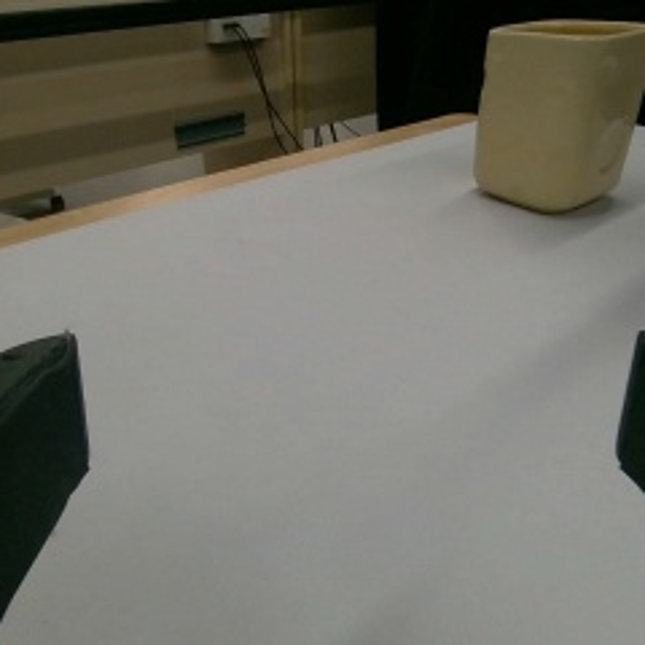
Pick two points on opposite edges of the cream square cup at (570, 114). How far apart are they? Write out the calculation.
True span: about 9.4 cm
Edge pixels: (482, 103), (632, 122)
Apparent span = sqrt((632 - 482)^2 + (122 - 103)^2) = 151 px
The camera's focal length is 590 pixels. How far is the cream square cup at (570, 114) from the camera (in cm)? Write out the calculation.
Distance = focal length * true span / apparent span = 590 * 9.4 / 151 = 36.7 cm
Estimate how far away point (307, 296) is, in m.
0.314
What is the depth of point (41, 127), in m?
1.339
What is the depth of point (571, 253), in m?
0.342
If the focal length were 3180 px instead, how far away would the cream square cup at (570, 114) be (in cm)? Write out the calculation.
Distance = focal length * true span / apparent span = 3180 * 9.4 / 151 = 198.0 cm
